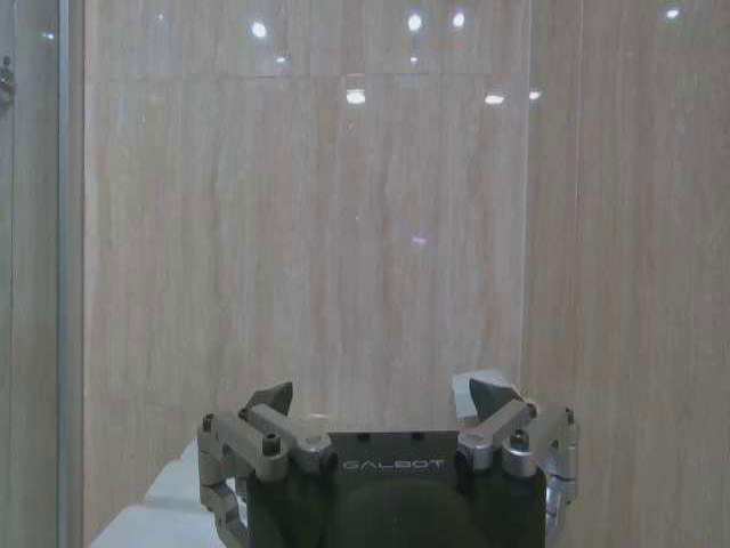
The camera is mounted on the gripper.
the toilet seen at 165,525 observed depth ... 54.1 centimetres
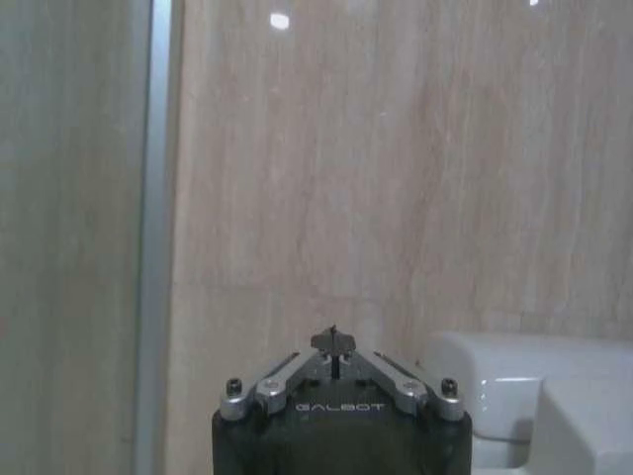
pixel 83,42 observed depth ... 39.6 centimetres
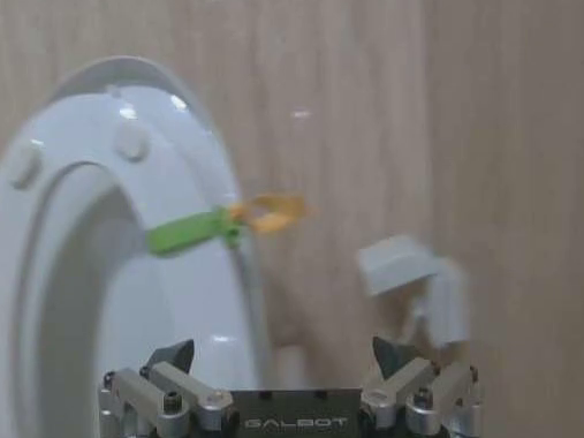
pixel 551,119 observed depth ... 37.7 centimetres
